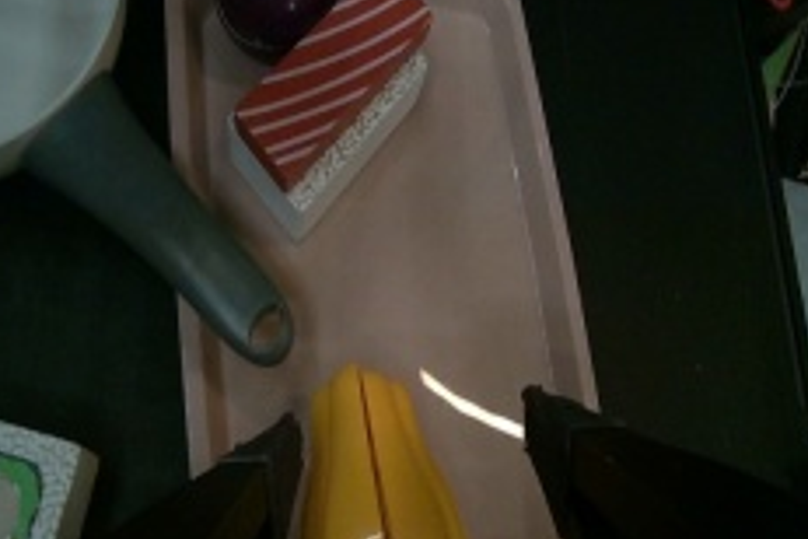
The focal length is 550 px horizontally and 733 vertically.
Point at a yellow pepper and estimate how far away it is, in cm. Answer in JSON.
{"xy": [383, 523], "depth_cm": 16.5}
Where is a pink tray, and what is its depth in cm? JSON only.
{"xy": [445, 260], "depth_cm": 24.0}
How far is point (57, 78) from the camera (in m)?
0.207
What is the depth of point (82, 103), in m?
0.189
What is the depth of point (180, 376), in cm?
20.4
